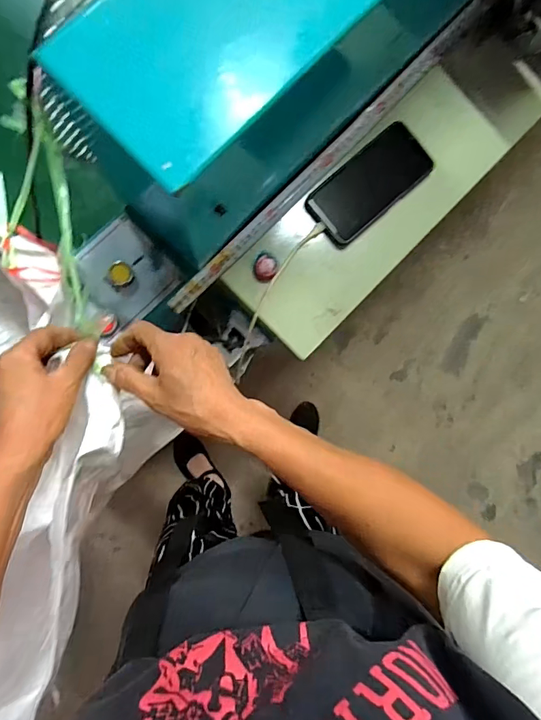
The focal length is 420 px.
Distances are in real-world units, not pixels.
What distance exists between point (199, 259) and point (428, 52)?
1.271 feet

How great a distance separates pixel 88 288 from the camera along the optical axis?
0.506 m

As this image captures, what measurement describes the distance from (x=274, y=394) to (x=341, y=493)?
947 millimetres

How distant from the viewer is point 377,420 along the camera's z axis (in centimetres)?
136.1

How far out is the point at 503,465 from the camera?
1.407 metres

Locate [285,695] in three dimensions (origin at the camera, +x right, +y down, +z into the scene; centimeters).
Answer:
(0.8, 18.4, 23.2)

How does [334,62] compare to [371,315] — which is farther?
[371,315]

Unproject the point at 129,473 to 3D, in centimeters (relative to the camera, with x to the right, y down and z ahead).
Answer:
(-24.1, 19.4, 72.3)

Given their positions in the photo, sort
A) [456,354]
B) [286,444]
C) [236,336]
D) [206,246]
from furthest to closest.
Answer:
[456,354], [236,336], [206,246], [286,444]

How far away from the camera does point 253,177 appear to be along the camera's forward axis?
1.694 feet

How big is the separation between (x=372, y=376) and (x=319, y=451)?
3.488 feet

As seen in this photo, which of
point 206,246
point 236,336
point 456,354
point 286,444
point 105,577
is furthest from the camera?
point 456,354

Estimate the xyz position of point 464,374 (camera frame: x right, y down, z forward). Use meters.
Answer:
(0.623, 0.047, 1.363)

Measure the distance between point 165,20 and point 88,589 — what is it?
4.504 feet

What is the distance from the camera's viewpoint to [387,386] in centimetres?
136.1

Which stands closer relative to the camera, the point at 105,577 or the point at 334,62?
the point at 334,62

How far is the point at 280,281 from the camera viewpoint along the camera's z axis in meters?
0.525

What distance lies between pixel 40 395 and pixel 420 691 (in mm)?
320

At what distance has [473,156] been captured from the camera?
21.65 inches

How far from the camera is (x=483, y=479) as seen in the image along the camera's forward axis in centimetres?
140.1

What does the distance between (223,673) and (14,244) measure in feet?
1.471

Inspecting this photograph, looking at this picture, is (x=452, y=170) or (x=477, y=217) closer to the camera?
(x=452, y=170)

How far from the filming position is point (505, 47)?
0.535 meters
